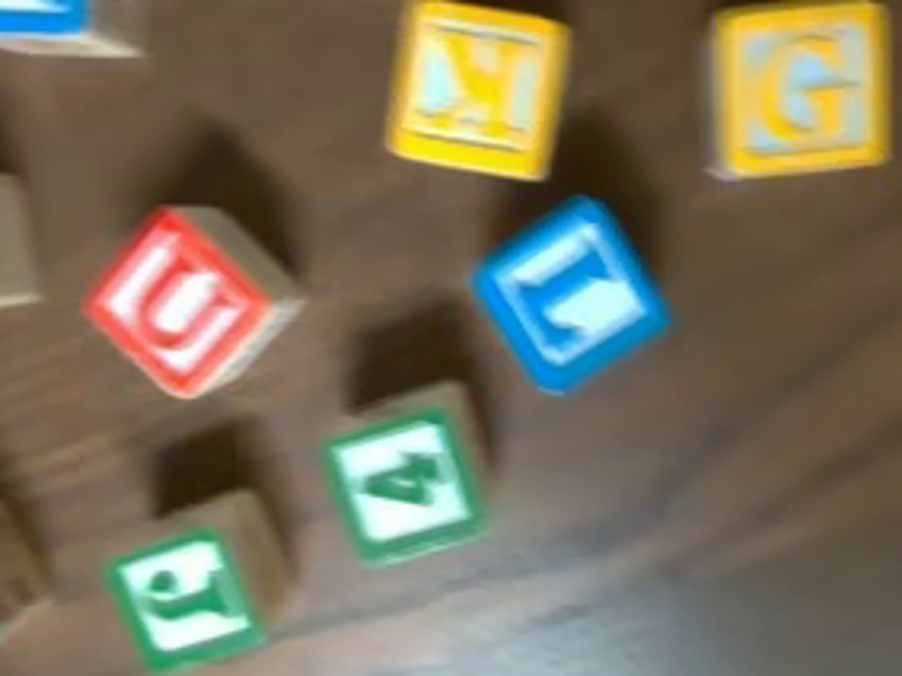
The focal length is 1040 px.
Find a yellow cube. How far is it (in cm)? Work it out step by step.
Position in the image: (482, 55)
Edge pixels: (395, 75), (559, 102)
Span in pixels = √((559 − 395)² + (102 − 75)²) = 166 px
Actual span ≈ 3.3 cm
Depth = focal length × actual span / span in pixels = 1040 × 3.3 / 166 = 20.7 cm
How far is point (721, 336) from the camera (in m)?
0.241
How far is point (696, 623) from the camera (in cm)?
25.7
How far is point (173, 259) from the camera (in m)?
0.218
